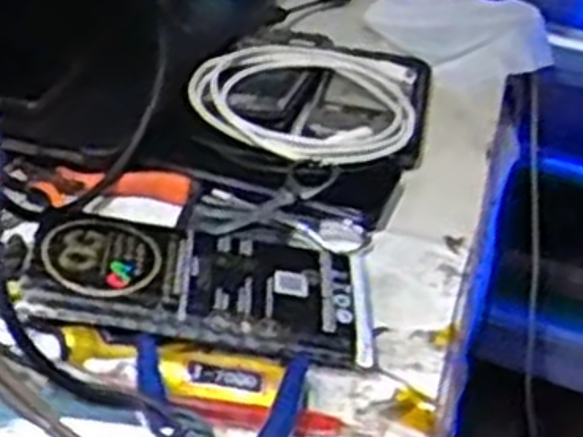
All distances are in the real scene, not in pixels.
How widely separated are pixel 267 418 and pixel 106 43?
0.922ft

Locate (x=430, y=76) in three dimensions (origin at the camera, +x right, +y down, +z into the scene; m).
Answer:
(0.100, -0.103, 0.816)

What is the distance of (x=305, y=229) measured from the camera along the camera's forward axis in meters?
0.607

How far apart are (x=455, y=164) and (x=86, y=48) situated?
0.246 metres

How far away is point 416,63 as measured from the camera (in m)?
0.822

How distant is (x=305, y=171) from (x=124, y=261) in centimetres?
15.5

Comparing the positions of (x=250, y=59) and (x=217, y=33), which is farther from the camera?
(x=217, y=33)

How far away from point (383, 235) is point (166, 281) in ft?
0.488

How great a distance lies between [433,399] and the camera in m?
0.515

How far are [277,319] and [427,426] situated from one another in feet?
0.277

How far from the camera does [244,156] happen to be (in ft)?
2.208

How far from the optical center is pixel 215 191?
0.647m

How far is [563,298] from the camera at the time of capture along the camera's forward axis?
4.245 feet

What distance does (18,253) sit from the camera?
0.567 metres

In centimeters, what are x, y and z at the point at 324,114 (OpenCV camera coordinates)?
(2.1, -6.8, 72.8)

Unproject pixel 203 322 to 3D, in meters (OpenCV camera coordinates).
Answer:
(-0.041, 0.048, 0.516)

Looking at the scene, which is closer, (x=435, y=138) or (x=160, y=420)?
(x=160, y=420)

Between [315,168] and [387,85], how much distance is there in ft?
0.471

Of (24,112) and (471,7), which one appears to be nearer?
(24,112)

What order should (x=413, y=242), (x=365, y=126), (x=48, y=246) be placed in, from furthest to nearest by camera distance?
1. (x=365, y=126)
2. (x=413, y=242)
3. (x=48, y=246)

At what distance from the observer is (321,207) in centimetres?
62.9

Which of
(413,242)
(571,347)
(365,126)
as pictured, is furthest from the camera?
(571,347)

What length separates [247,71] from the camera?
0.744m
